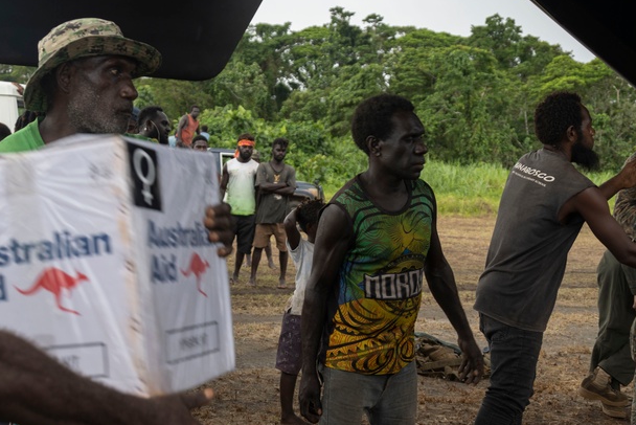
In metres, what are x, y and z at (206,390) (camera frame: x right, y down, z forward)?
(-0.26, 0.42, 2.03)

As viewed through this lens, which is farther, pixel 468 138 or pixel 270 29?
pixel 270 29

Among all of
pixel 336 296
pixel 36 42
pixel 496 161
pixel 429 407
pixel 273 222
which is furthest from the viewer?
pixel 496 161

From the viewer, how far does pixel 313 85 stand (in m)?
37.7

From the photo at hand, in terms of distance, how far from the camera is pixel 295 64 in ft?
137

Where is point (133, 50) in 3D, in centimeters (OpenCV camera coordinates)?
(-56, -49, 263)

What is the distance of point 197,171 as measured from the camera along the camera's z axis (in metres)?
2.06

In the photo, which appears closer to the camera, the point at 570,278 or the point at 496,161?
the point at 570,278

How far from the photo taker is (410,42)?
39494 mm

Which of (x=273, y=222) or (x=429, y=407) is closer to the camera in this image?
(x=429, y=407)

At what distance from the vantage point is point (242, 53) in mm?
40496

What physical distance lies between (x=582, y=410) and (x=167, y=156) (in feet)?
16.9

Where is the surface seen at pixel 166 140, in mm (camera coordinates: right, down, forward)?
(-1121, -531, 6399)

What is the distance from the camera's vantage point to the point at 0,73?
4134 centimetres

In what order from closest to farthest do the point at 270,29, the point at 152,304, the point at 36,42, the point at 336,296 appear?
1. the point at 152,304
2. the point at 336,296
3. the point at 36,42
4. the point at 270,29

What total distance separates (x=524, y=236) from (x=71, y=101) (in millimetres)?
2336

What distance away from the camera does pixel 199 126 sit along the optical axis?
13.3 metres

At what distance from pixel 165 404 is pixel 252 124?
60.5ft

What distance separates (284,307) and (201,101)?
2574 cm

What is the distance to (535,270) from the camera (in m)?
4.10

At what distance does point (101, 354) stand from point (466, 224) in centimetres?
1814

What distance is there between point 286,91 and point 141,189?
3941cm

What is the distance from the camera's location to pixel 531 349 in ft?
13.4
